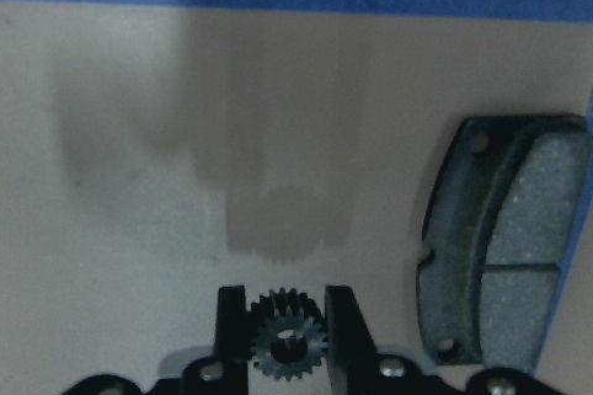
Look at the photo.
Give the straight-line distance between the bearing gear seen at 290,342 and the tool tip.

9 mm from the fingertips.

